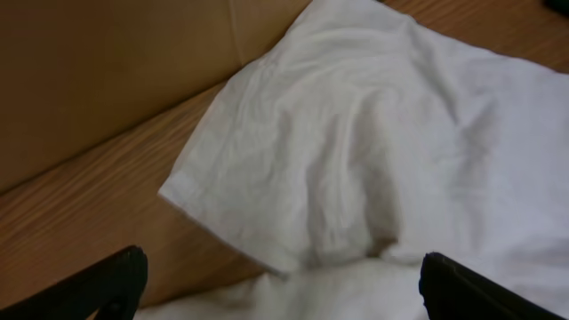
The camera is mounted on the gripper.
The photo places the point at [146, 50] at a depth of 0.216 m.
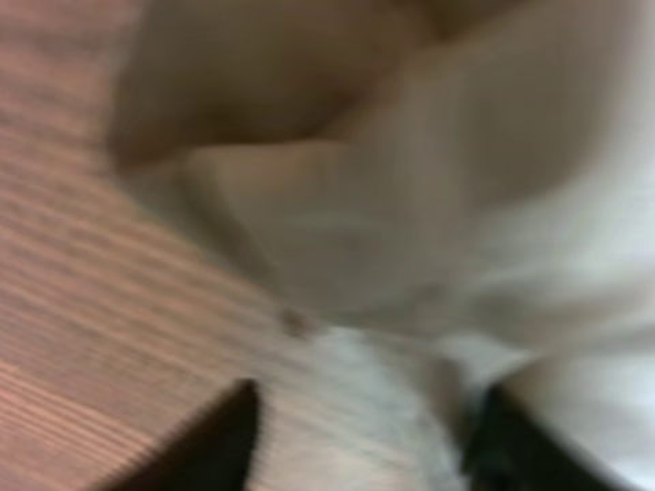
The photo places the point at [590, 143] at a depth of 0.066 m.
